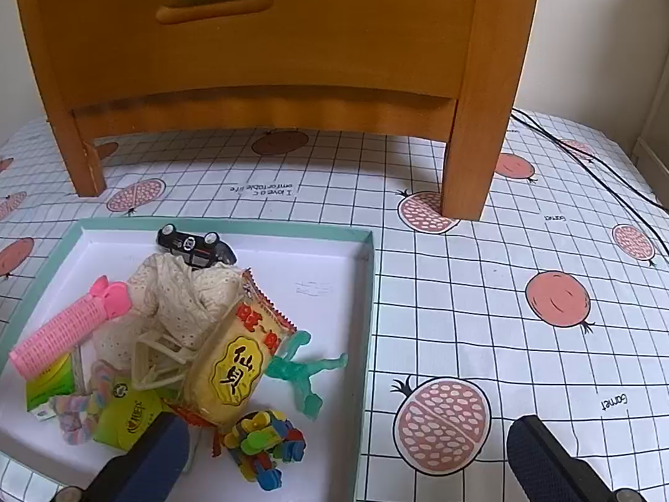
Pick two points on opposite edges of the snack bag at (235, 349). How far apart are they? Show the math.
Real size: about 3.9 cm
Opposite edges: (211, 334), (265, 368)
Size in pixels = sqrt((265 - 211)^2 + (368 - 334)^2) = 64 px
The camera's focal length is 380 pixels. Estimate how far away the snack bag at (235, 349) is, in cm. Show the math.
Distance from the camera = focal length * real size / size in pixels = 380 * 3.9 / 64 = 23.2 cm
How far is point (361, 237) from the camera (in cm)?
30.5
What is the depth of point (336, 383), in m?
0.246
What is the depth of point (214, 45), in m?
0.241
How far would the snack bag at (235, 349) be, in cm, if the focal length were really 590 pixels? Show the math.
Distance from the camera = focal length * real size / size in pixels = 590 * 3.9 / 64 = 36.0 cm
